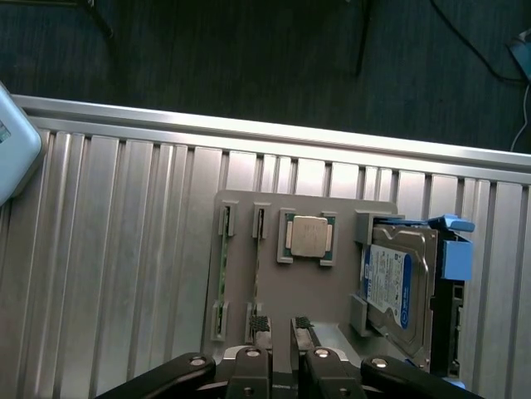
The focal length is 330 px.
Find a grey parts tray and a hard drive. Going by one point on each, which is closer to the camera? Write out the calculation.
Grey parts tray: at (271, 282), depth: about 36.4 cm
Hard drive: at (401, 258), depth: about 27.0 cm
Depths: 27.0 < 36.4
Closer to the camera: hard drive
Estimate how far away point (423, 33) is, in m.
1.287
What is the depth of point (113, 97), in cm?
120.7
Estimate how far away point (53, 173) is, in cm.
36.7
